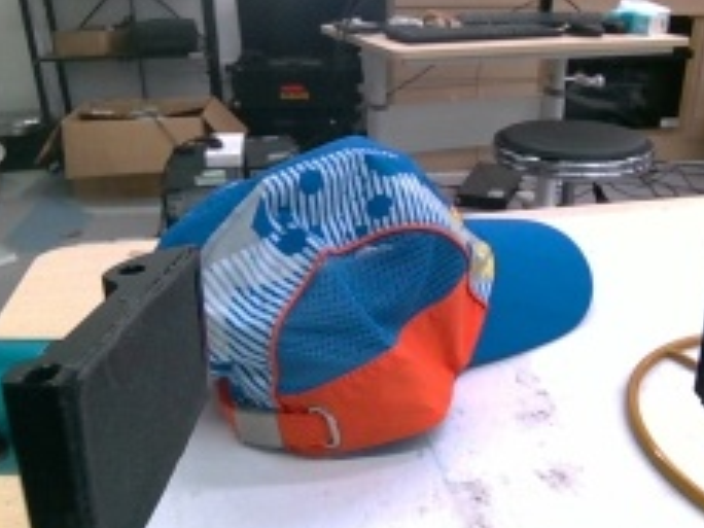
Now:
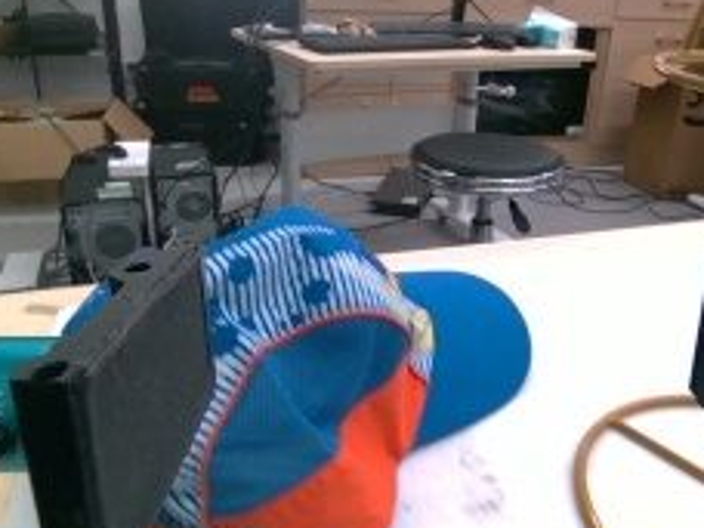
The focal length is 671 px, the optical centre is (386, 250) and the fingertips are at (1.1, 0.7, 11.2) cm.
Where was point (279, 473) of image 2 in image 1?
[342, 357]
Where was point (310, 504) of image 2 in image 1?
[368, 386]
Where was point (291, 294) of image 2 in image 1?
[356, 208]
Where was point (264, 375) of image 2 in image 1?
[330, 274]
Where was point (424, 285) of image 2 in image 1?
[490, 230]
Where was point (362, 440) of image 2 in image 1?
[421, 345]
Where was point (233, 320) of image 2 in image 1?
[303, 226]
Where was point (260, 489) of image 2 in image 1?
[324, 369]
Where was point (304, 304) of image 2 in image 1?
[367, 217]
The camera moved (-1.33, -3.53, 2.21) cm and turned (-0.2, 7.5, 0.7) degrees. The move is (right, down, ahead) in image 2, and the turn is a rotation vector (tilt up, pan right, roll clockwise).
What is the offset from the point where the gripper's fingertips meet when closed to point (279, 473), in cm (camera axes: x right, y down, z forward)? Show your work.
Match in image 1: (342, 357)
Lens distortion: small
Without the rotation = (342, 357) rotated by (0.2, -7.5, -0.7) degrees = (254, 358)
Shift in y = 358 - 473 = -115 px
Pixels from centre = 358 - 250 = 108 px
Depth = (focal length * move down - pixels from centre * move ahead) / shift = (671 * (-3.53) - 108 * 2.21) / (-115) = (-2368.63 - 238.68) / (-115) = -2607.31 / (-115) = 22.7 cm
Right of the camera = (x - centre x) * depth / focal length = (279 - 386) * 22.7 / 671 = -3.6 cm
Down from the camera = (y - centre y) * depth / focal length = (473 - 250) * 22.7 / 671 = 7.5 cm
Offset = (right, down, depth) - fingertips = (-3.6, 7.5, 22.7) - (1.1, 0.7, 11.2) = (-4.7, 6.8, 11.5) cm
Between the fingers? no
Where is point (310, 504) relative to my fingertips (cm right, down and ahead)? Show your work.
Match in image 1: (368, 386)
Lens distortion: small
Without the rotation = (368, 386) rotated by (0.2, -7.5, -0.7) degrees = (281, 386)
Shift in y = 386 - 504 = -118 px
Pixels from centre = 386 - 250 = 136 px
Depth = (focal length * move down - pixels from centre * move ahead) / shift = (671 * (-3.53) - 136 * 2.21) / (-118) = (-2368.63 - 300.56) / (-118) = -2669.19 / (-118) = 22.6 cm
Right of the camera = (x - centre x) * depth / focal length = (310 - 386) * 22.6 / 671 = -2.6 cm
Down from the camera = (y - centre y) * depth / focal length = (504 - 250) * 22.6 / 671 = 8.6 cm
Offset = (right, down, depth) - fingertips = (-2.6, 8.6, 22.6) - (1.1, 0.7, 11.2) = (-3.7, 7.9, 11.4) cm
Between the fingers? no
